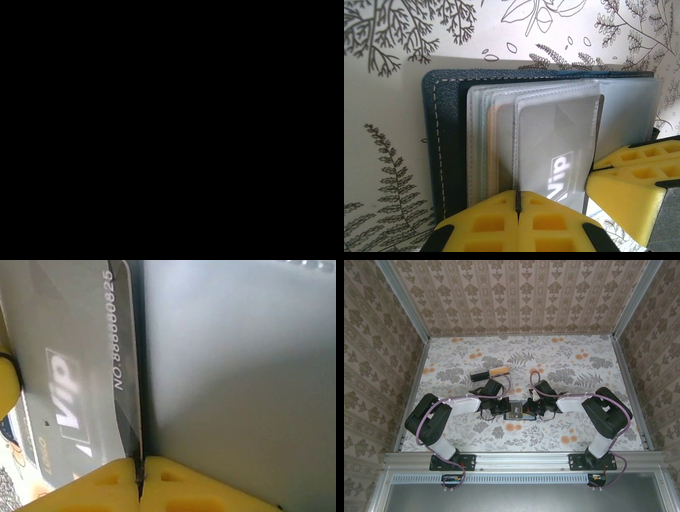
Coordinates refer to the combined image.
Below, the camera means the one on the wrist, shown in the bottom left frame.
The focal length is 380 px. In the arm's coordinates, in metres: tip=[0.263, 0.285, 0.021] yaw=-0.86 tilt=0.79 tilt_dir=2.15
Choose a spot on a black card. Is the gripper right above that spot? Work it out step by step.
Black card: pixel (69, 391)
Where the gripper would land: (148, 470)
Gap right in the picture: about -0.025 m
Gap up in the picture: about 0.015 m
Picture right, in the arm's axes = (cos(yaw), sin(yaw)) = (cos(-0.86), sin(-0.86)) = (0.652, -0.758)
Picture up, in the arm's axes = (-sin(yaw), cos(yaw)) = (0.758, 0.652)
Move = gap right * picture right + gap up * picture up = -0.025 * (0.652, -0.758) + 0.015 * (0.758, 0.652) = (-0.005, 0.029) m
Goal = tip + move = (0.263, 0.285) + (-0.005, 0.029) = (0.258, 0.314) m
Length of the move = sqrt((-0.005)^2 + 0.029^2) = 0.029 m
Lined up (within 0.02 m)? 0.029 >= 0.02, so no
